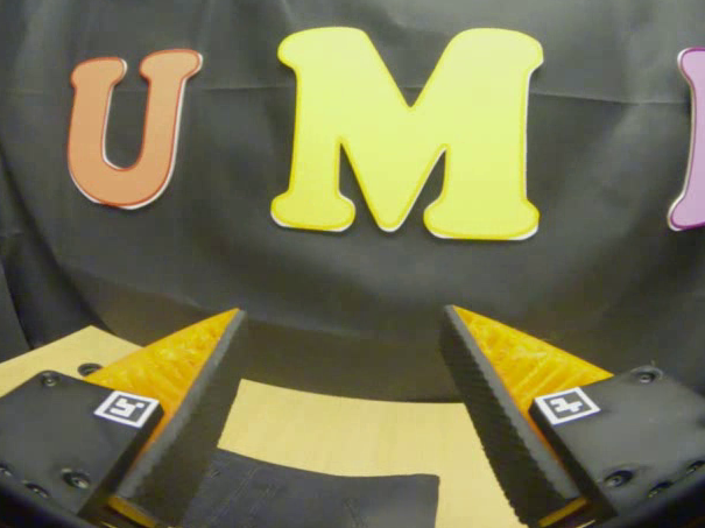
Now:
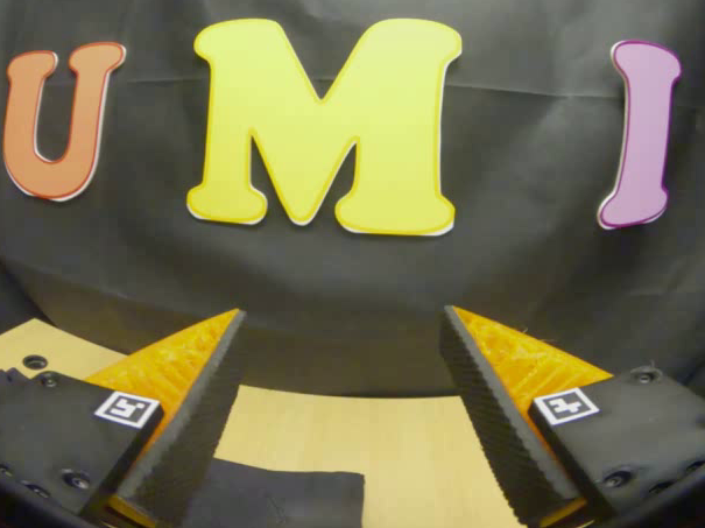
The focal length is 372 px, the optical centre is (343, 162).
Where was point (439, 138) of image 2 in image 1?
[525, 144]
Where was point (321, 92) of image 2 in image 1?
[410, 100]
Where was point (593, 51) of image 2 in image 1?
[660, 59]
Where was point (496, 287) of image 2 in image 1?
[575, 289]
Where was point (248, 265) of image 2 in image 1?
[334, 272]
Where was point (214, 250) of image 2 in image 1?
[299, 257]
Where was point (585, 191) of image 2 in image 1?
[657, 195]
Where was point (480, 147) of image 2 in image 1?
[563, 153]
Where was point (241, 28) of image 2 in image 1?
[326, 36]
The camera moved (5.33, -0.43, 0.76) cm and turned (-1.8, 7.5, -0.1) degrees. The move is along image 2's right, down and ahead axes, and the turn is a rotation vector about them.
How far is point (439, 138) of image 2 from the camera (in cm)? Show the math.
Match in image 1: (525, 144)
Lens distortion: too large to triangulate
Depth ≈ 45.3 cm
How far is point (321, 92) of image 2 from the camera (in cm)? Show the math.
Match in image 1: (410, 100)
Lens distortion: too large to triangulate
Depth ≈ 46.6 cm
